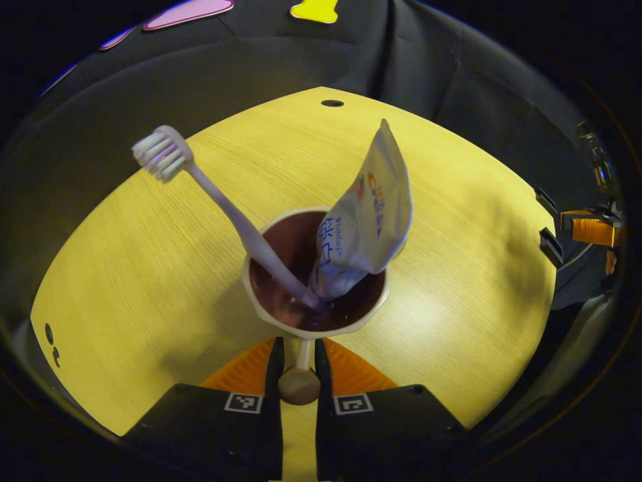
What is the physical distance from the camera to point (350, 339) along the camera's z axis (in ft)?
0.58

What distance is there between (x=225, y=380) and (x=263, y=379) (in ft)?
0.06

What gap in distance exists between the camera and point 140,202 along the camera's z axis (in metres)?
0.24

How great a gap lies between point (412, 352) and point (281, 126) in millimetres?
434

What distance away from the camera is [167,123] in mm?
231

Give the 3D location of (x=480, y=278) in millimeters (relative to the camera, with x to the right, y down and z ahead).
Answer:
(204, 51, 212)

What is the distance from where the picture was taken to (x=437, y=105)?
1.821 feet

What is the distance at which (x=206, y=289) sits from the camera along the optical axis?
0.623ft

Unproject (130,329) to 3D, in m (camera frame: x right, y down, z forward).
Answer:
(-0.215, 0.114, 0.151)

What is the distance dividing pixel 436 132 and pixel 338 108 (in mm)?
227

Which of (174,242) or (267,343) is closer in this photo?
(267,343)

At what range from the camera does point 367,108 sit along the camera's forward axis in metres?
0.41

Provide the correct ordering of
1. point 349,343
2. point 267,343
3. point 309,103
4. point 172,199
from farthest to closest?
point 309,103 → point 172,199 → point 349,343 → point 267,343

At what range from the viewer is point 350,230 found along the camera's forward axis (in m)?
0.10

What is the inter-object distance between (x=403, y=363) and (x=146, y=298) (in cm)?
28.6

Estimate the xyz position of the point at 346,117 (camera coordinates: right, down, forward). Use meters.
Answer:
(0.059, -0.288, 0.373)

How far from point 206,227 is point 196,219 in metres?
0.02

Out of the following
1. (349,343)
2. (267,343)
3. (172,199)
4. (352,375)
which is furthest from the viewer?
(172,199)

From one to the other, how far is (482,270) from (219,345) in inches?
12.52

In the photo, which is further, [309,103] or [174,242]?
[309,103]

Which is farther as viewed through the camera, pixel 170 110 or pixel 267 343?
pixel 170 110

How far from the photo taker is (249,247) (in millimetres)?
103

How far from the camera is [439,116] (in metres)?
0.60
